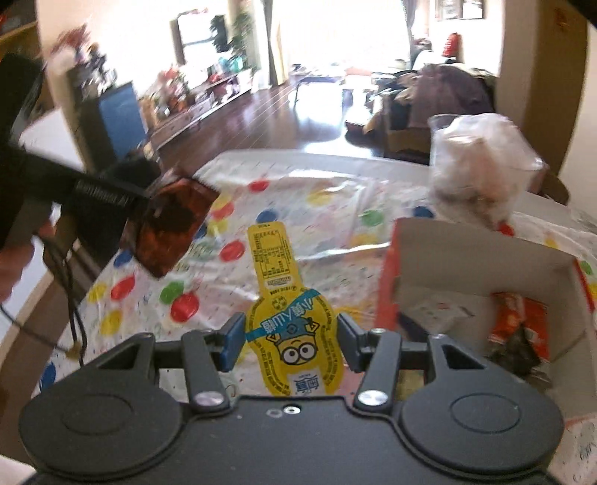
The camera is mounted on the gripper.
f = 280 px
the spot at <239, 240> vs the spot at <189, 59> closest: spot at <239, 240>
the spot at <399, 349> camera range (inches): 3
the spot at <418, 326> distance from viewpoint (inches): 11
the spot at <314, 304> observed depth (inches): 6
